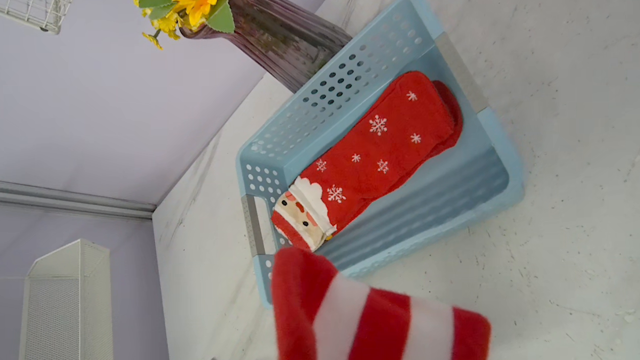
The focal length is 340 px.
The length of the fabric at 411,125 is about 9.7 in.
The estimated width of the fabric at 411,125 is 3.3 in.
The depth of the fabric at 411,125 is 14.7 in.
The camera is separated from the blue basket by 13.7 in.
